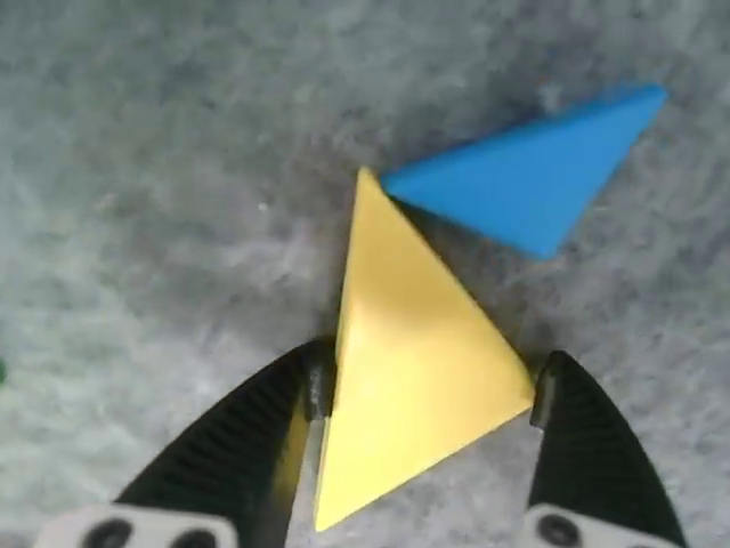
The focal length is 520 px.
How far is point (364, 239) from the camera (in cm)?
9.7
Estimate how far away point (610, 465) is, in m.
0.09
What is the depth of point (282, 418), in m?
0.10
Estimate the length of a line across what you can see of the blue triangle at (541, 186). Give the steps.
True size ~ 2.3 cm
Endpoints: (520, 127), (562, 242)
Apparent size = sqrt((562 - 520)**2 + (242 - 127)**2) = 122 px
